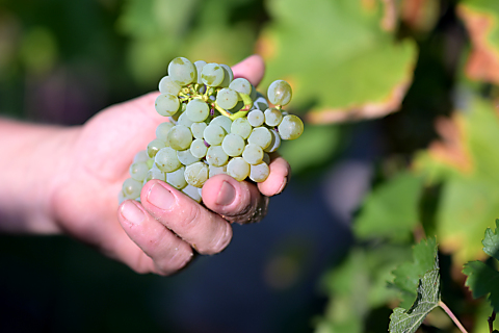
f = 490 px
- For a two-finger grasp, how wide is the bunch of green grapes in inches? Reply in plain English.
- I'd say 3.0 inches.
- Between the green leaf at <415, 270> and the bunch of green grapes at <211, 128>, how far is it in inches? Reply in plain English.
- Roughly 5.7 inches.
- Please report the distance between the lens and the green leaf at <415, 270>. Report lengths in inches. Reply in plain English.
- It's 11.3 inches away.
